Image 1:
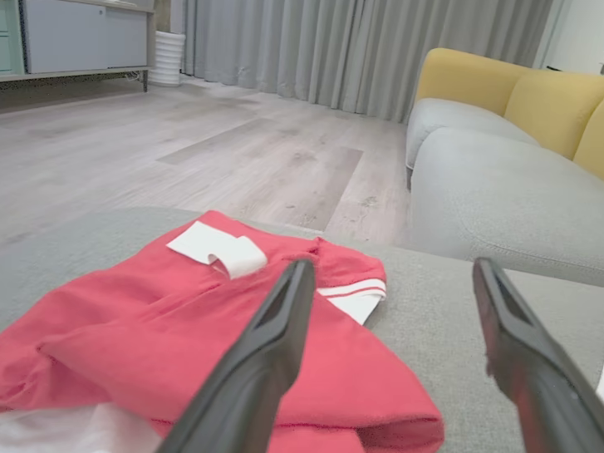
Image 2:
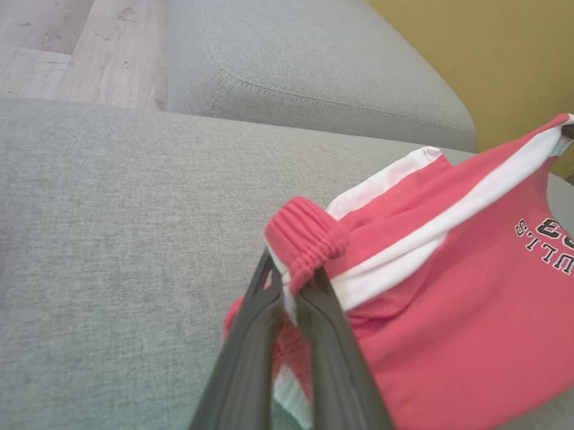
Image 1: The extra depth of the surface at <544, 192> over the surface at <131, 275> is 0.51 meters.
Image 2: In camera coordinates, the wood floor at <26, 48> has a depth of 0.78 meters.
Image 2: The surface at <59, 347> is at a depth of 0.11 meters.
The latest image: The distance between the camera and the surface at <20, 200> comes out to 0.14 meters.
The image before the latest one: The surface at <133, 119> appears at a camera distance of 2.22 meters.
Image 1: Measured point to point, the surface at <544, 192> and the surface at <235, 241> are 0.73 meters apart.
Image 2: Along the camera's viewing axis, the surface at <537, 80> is 0.53 meters out.
